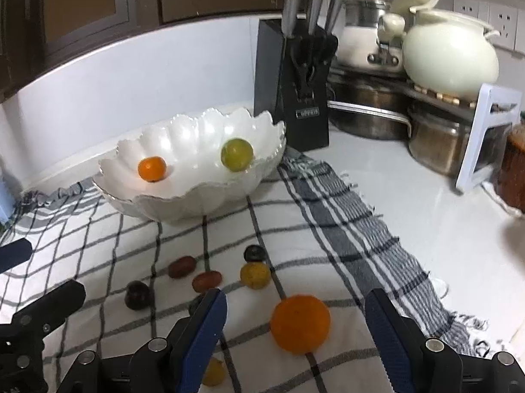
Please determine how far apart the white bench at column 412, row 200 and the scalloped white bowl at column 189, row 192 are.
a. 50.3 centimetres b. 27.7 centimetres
b
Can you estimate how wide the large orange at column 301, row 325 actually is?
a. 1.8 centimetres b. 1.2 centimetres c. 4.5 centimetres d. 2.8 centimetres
c
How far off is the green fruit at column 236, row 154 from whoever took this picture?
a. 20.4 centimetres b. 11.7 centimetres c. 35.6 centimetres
c
